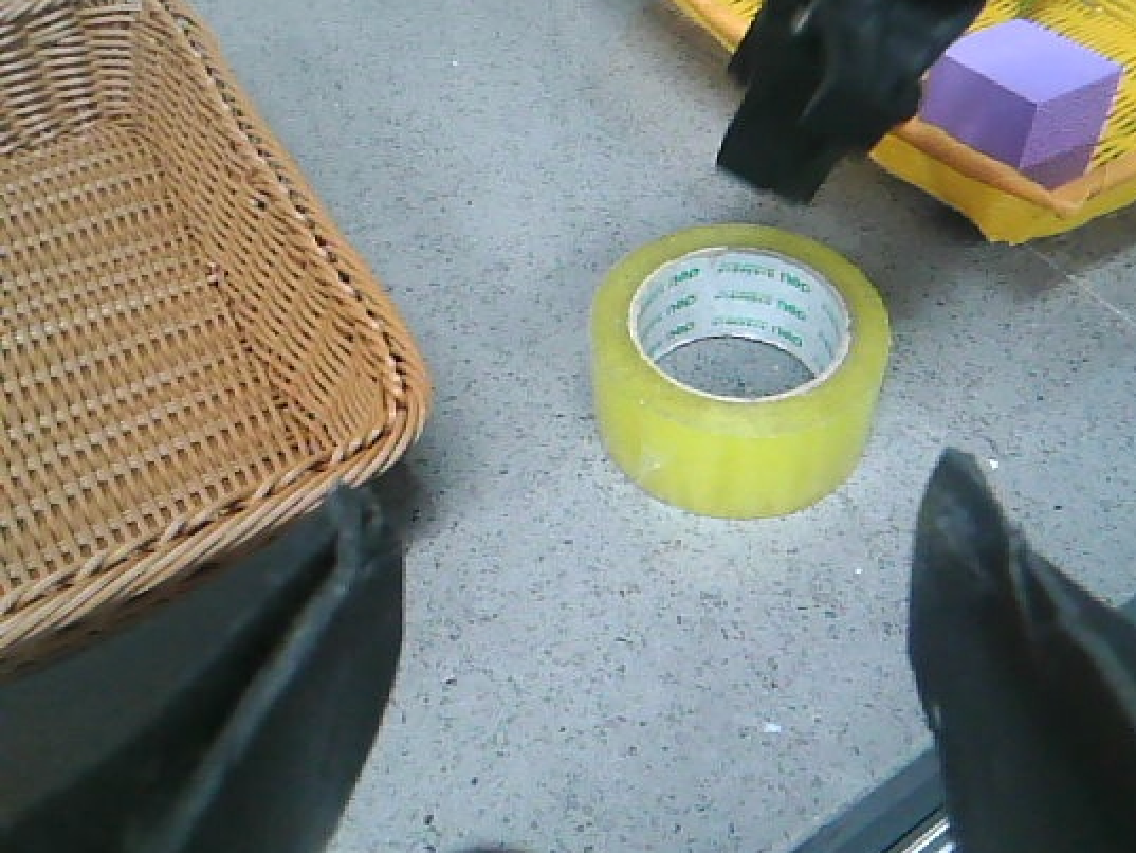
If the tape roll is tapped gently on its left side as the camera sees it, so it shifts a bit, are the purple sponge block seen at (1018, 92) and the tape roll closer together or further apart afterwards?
closer together
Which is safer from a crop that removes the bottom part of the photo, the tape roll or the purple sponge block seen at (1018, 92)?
the purple sponge block
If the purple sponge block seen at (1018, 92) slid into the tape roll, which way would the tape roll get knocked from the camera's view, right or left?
left
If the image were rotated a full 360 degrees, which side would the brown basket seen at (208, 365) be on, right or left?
left
